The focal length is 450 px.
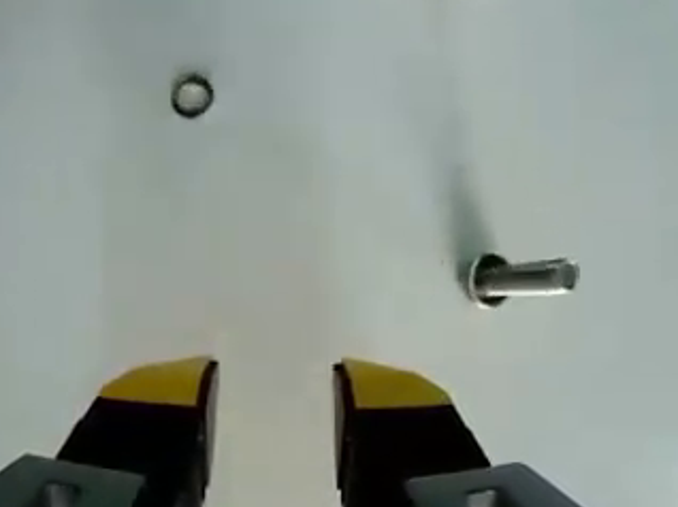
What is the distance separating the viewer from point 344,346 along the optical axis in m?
0.16

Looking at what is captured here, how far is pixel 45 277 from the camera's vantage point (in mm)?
148

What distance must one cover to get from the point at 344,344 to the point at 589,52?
0.596 feet

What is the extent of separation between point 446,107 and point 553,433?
0.479ft

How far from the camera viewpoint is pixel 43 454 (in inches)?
5.60

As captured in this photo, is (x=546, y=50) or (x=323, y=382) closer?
(x=323, y=382)

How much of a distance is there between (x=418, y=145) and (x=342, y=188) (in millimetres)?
35

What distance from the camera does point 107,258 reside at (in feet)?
0.50

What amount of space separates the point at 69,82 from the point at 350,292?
0.14 meters

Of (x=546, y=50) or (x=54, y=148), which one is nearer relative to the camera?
(x=54, y=148)

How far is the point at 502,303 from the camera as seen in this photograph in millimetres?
169

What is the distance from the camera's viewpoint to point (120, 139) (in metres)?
0.16

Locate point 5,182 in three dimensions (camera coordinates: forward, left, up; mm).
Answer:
(148, 136, 24)

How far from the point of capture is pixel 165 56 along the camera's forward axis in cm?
16.0

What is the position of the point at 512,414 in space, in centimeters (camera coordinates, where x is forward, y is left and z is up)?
(16.8, -7.2, -6.7)

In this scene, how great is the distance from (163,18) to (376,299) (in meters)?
0.14

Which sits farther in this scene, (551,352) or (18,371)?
(551,352)

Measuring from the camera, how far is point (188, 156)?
0.521ft

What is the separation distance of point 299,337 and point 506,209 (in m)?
0.09

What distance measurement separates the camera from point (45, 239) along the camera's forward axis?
149 mm

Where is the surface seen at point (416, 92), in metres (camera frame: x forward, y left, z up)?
(0.173, -0.033, 0.063)
